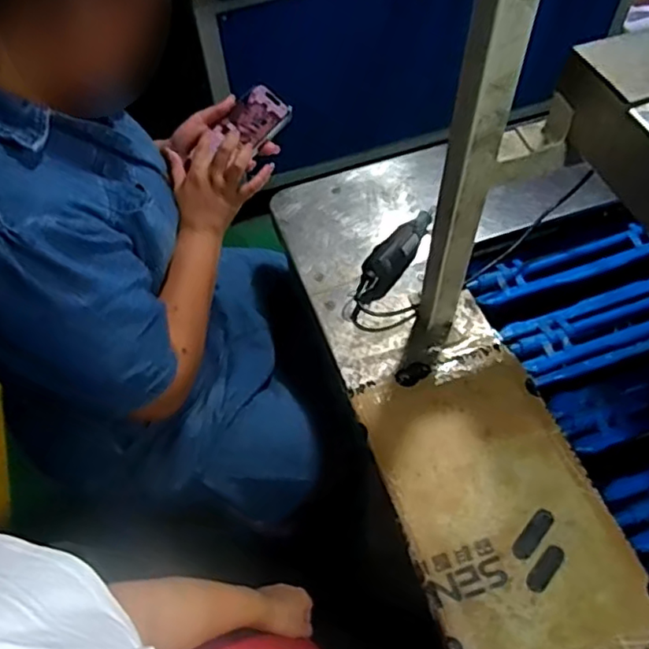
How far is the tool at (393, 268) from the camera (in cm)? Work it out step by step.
Edge pixels: (432, 211), (353, 311)
Physical span across the view ≈ 19.8 cm
Span in pixels = √((432 − 353)² + (311 − 211)²) = 127 px
Focal length ≈ 600 px
Depth = focal length × physical span ÷ span in pixels = 600 × 19.8 ÷ 127 = 93.5 cm
